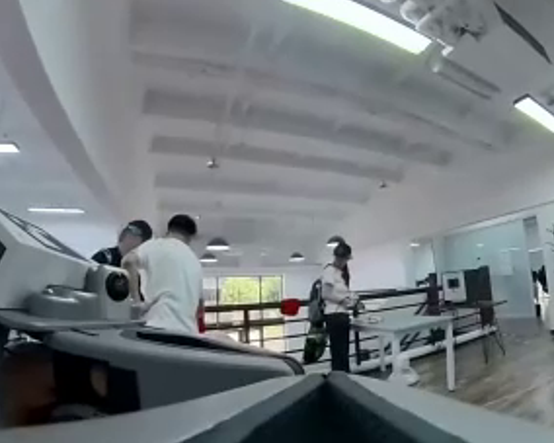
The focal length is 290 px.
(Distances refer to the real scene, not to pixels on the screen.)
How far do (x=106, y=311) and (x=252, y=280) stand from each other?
248.88 inches

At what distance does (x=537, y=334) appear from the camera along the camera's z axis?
347.8 centimetres

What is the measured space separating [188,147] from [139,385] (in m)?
5.28

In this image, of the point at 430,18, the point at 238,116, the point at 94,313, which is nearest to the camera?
the point at 94,313

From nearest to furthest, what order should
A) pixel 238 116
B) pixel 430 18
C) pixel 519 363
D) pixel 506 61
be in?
pixel 430 18, pixel 506 61, pixel 519 363, pixel 238 116

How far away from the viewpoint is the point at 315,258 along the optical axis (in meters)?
6.28

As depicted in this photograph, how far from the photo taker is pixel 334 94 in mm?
3419

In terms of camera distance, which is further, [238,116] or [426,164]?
[426,164]

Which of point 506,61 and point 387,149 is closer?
point 506,61

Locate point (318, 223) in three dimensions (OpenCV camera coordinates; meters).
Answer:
(0.910, 0.042, 6.384)

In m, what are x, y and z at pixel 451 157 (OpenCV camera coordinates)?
(3.542, -1.364, 5.310)

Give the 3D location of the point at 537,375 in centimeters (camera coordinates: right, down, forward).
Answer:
(258.6, 159.5, 206.2)

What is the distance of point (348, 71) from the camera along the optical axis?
3086 millimetres

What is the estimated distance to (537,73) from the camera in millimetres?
1823

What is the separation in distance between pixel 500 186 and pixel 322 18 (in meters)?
4.24

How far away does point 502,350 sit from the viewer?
3097mm

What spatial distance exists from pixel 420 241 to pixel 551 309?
2.83 m

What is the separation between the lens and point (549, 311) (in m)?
3.27

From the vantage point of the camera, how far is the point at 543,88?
2385 mm

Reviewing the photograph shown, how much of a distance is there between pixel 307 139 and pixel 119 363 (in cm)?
511.4

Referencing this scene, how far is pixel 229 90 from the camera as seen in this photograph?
367.3 cm

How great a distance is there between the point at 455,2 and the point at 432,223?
4.58 metres

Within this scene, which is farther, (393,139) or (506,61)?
(393,139)
